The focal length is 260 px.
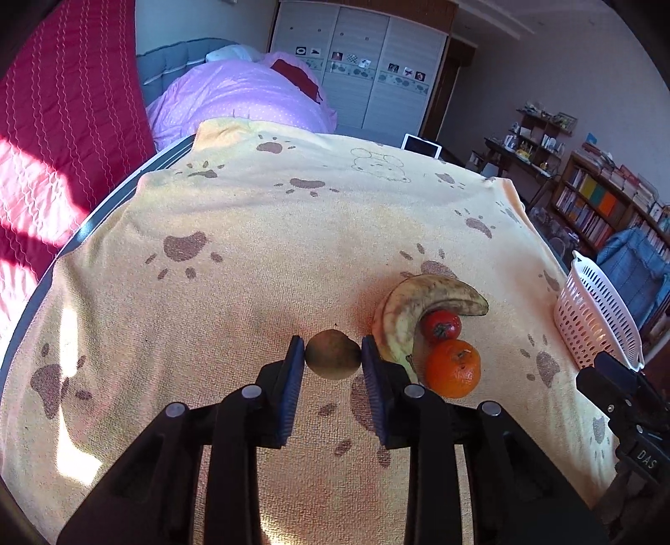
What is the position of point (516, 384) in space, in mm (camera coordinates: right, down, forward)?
(157, 92, 164)

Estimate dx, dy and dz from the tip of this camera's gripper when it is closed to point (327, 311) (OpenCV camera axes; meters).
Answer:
(-0.004, -0.010, 0.053)

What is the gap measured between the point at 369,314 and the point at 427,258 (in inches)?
4.10

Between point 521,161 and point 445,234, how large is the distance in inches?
100.78

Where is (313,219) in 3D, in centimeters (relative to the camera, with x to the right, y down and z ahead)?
(-1.9, -5.5, 24.5)

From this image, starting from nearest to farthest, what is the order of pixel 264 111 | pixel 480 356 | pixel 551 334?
pixel 480 356 < pixel 551 334 < pixel 264 111

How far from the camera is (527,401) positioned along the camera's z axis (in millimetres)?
153

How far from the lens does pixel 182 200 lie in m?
0.236

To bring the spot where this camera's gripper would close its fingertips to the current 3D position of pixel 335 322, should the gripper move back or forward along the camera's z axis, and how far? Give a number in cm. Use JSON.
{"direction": "forward", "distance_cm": 4.8}

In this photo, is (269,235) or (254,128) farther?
(254,128)

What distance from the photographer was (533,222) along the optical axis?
1.612 meters

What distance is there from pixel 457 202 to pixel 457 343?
0.936 feet

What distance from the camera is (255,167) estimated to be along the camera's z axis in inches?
12.42

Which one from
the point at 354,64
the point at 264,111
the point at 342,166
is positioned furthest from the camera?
the point at 354,64

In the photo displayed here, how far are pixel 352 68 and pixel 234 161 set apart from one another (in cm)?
356.6

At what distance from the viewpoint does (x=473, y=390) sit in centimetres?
15.7

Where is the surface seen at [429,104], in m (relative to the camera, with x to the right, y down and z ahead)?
(1.411, -2.503, 2.941)

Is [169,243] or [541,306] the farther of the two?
[541,306]

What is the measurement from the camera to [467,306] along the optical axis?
0.624 feet

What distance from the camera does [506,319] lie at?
21.5 centimetres

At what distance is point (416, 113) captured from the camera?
9.903 feet

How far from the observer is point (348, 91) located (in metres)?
2.894

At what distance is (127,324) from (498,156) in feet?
11.923

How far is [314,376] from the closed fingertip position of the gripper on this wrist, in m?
0.033

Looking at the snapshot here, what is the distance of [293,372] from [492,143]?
3.298 meters

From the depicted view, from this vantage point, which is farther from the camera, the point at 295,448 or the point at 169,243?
the point at 169,243

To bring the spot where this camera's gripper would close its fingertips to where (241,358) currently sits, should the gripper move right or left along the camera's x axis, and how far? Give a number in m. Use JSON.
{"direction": "left", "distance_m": 0.055}
